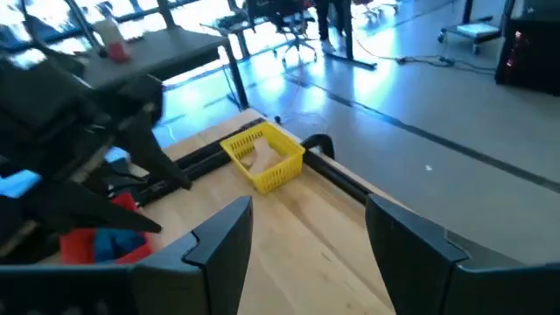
The camera sees the surface at (x=445, y=121) at a depth of 2.05 m.
Of the surface at (x=301, y=63) and the surface at (x=520, y=26), the one sitting further away is the surface at (x=301, y=63).
Of the surface at (x=351, y=45) and the surface at (x=122, y=109), the more distant from the viewpoint is the surface at (x=351, y=45).
The estimated depth of the surface at (x=192, y=125) from the camera is 2.60 m.
The distance of the surface at (x=122, y=109) from the surface at (x=445, y=121) is about 2.23 m.
